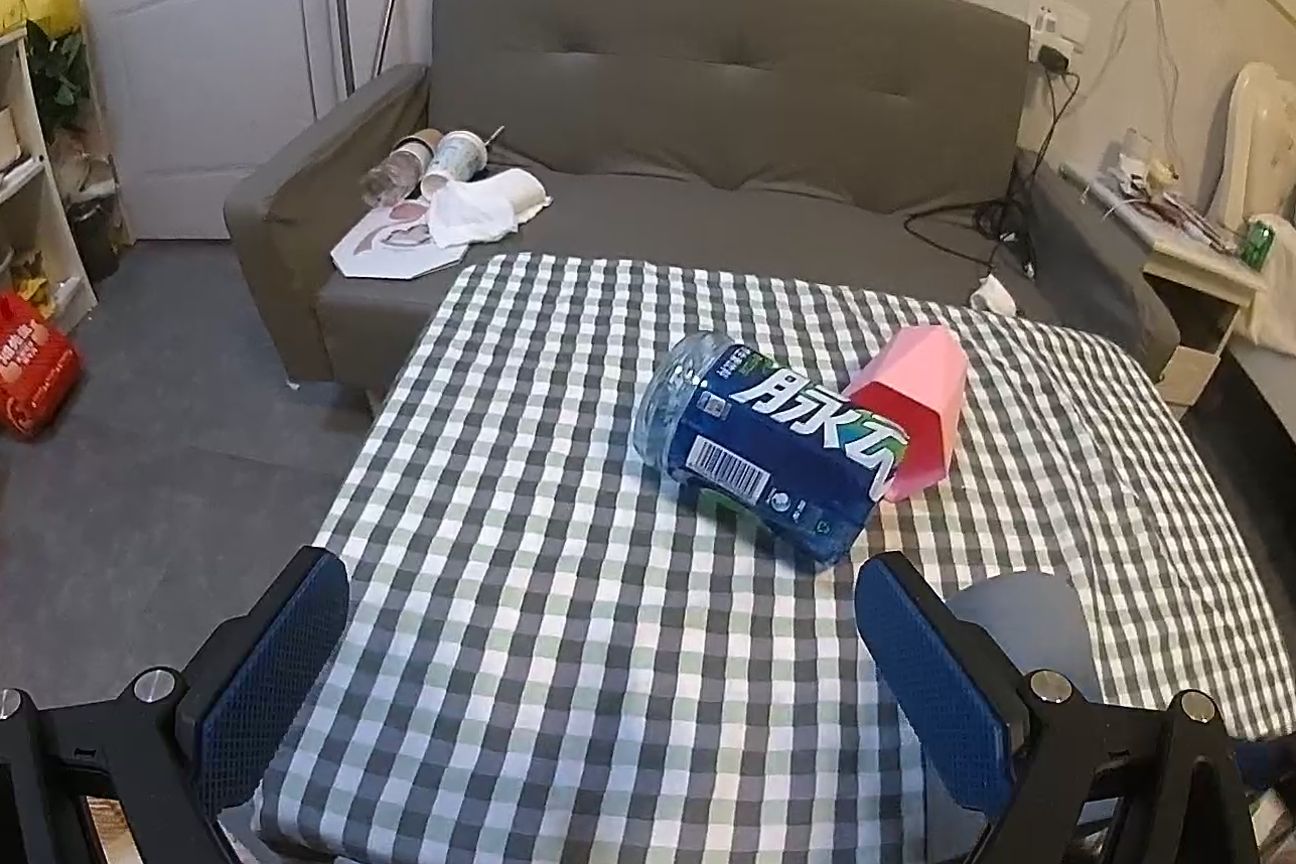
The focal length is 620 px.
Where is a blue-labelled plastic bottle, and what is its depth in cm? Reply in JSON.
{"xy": [732, 422], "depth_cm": 24.8}
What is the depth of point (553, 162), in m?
1.12
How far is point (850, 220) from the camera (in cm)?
101.8
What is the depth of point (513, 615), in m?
0.24
